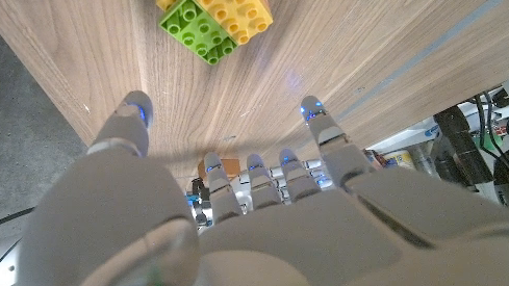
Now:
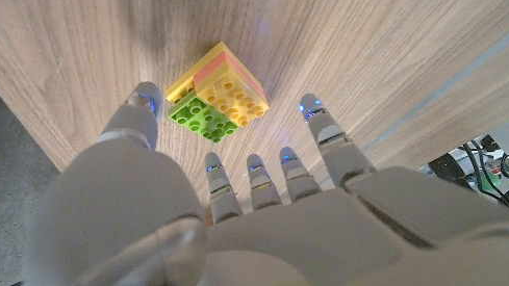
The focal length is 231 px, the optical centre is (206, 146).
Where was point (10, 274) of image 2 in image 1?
[17, 208]
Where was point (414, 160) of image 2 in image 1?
[421, 110]
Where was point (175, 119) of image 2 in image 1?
[166, 27]
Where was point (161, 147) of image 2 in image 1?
[155, 75]
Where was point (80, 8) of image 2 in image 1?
out of view
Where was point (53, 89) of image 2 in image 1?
out of view
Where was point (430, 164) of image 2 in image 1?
[435, 117]
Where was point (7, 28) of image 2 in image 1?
out of view
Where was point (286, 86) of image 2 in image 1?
[294, 1]
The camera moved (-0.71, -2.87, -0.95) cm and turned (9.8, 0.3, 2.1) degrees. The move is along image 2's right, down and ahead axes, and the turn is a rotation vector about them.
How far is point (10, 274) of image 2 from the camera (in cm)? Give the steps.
Match in image 1: (17, 208)
Lens distortion: small, but non-square pixels can throw off triangulation
Depth ≈ 79.3 cm
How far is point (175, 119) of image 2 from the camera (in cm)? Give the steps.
Match in image 1: (166, 27)
Lens distortion: small, but non-square pixels can throw off triangulation
Depth ≈ 19.2 cm
